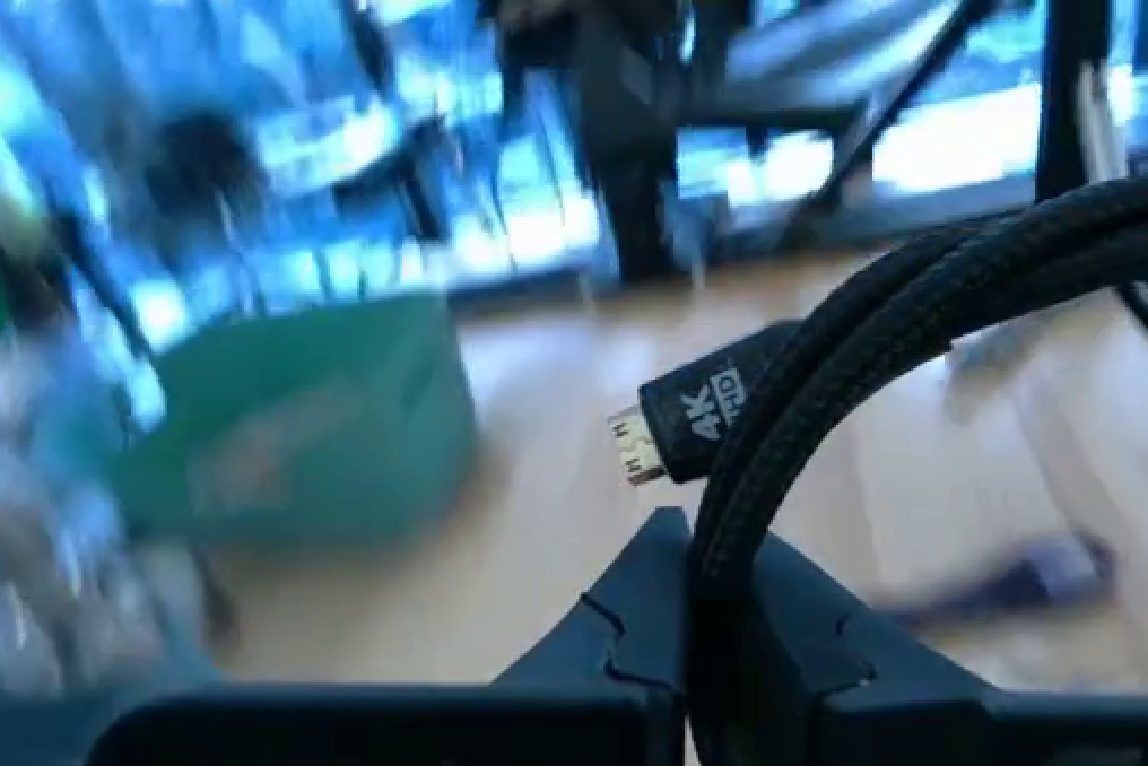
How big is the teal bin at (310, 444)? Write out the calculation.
Actual span ≈ 27.5 cm
Edge pixels: (113, 462), (473, 406)
Apparent span = √((473 - 113)² + (462 - 406)²) = 364 px
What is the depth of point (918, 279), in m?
0.08
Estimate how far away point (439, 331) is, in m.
0.51
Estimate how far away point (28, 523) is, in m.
0.38
